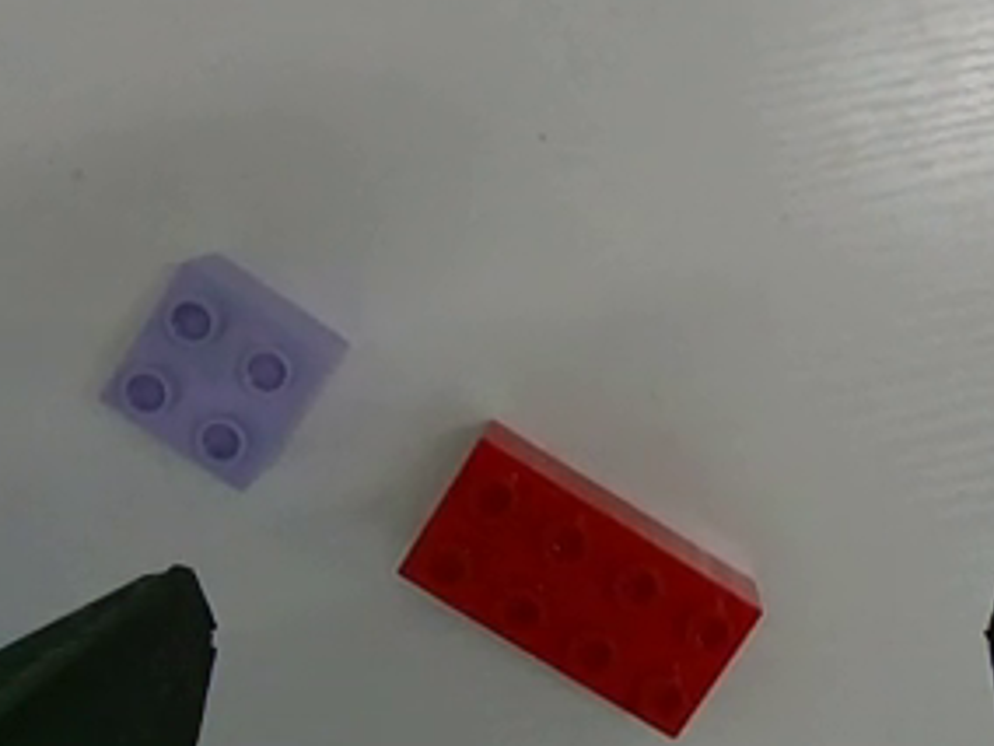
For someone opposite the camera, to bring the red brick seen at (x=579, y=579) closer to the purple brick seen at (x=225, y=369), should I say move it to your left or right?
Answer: right
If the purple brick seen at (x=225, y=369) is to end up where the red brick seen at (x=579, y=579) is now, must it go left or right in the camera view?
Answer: right
